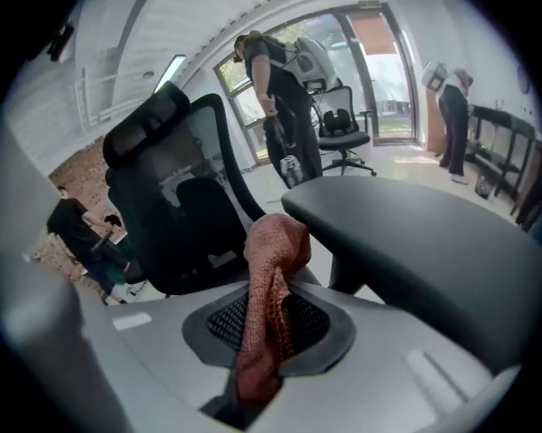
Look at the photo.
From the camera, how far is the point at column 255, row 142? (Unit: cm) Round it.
Maybe 282 cm.
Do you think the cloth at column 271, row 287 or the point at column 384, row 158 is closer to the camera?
Going with the cloth at column 271, row 287.
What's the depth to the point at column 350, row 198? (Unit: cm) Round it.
About 10 cm.
